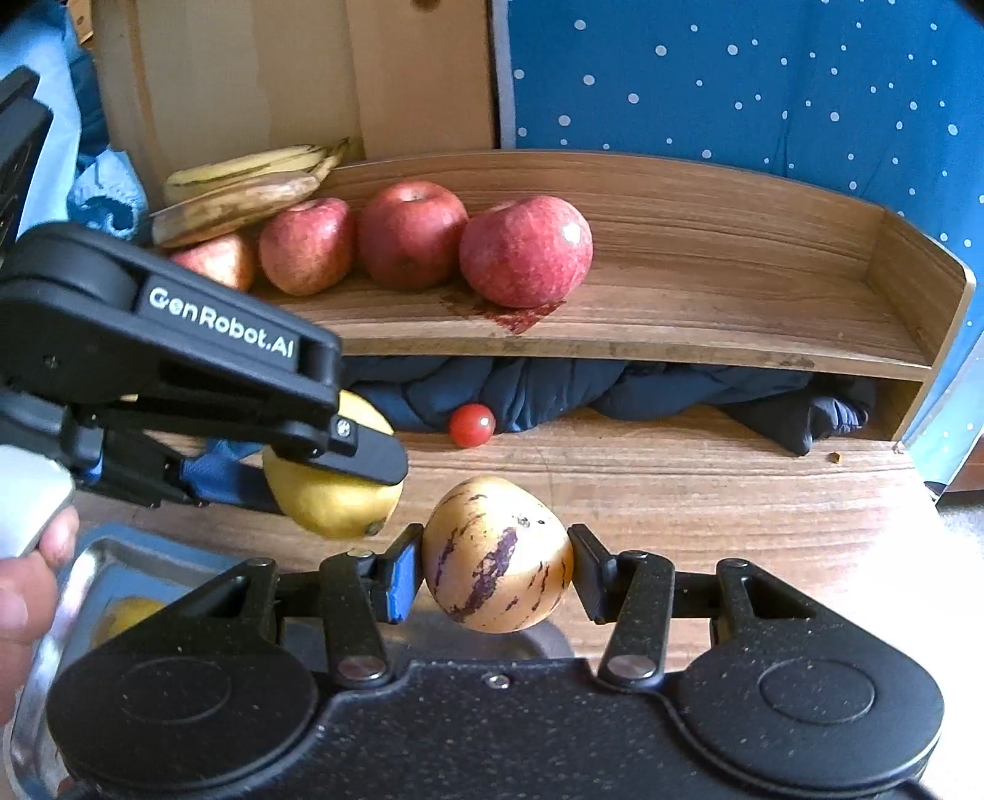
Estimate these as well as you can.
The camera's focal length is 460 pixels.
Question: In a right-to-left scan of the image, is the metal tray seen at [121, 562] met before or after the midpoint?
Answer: after

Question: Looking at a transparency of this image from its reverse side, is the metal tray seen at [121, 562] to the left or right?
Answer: right

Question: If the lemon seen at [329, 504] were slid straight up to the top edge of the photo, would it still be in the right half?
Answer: no

